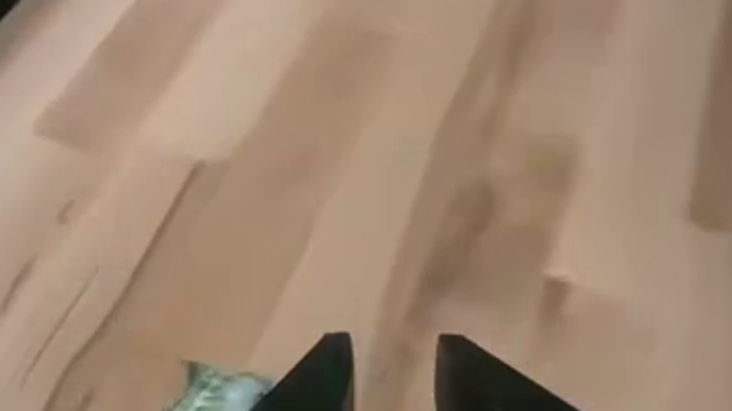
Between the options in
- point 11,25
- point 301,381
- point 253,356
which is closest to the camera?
point 301,381

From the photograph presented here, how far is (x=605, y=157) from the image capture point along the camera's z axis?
290 mm

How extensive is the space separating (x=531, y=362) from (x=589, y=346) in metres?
0.023

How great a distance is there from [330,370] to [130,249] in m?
0.186

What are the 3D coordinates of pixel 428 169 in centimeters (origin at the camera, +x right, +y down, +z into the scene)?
(2.6, -1.5, 28.2)

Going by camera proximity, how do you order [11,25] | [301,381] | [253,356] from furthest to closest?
[11,25] → [253,356] → [301,381]

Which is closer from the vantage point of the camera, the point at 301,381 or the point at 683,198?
the point at 301,381

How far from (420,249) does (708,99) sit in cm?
15.8

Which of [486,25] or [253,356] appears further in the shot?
[486,25]

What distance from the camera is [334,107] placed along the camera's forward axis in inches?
11.68

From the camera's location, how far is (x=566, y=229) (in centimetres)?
26.9

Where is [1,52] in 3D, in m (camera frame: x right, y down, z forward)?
(-0.171, -0.071, 0.306)

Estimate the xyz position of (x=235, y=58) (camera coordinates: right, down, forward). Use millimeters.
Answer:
(-61, -68, 311)

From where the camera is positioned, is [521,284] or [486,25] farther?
[486,25]

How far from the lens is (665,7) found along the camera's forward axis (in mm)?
345

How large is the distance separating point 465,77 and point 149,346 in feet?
0.596

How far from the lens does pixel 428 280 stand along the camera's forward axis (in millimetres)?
253

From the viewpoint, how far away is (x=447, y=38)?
324mm

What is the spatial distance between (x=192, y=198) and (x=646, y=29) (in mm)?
233

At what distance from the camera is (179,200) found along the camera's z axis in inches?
10.50

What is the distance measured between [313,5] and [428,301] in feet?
0.545

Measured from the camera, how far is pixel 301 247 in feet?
0.845

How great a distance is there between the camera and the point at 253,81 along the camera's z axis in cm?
30.4
